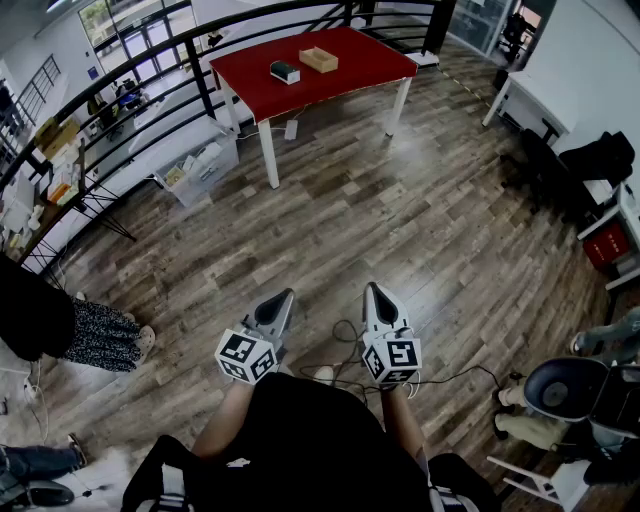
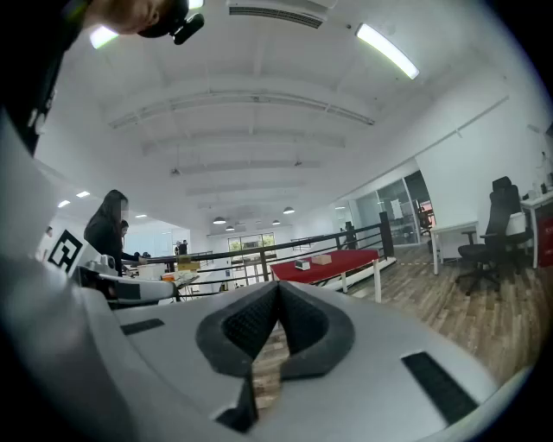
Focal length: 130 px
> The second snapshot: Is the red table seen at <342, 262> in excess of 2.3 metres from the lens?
Nope.
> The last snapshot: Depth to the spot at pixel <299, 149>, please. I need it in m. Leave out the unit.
3.87
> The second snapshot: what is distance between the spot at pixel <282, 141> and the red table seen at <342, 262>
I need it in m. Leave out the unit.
3.17
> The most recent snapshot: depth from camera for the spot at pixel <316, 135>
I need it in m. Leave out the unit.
3.23
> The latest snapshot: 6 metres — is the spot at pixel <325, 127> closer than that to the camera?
Yep.
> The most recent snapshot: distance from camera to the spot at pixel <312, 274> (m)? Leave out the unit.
1.11
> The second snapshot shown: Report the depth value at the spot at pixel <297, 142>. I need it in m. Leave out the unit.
3.23
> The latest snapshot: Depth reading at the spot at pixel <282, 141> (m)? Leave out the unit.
3.14
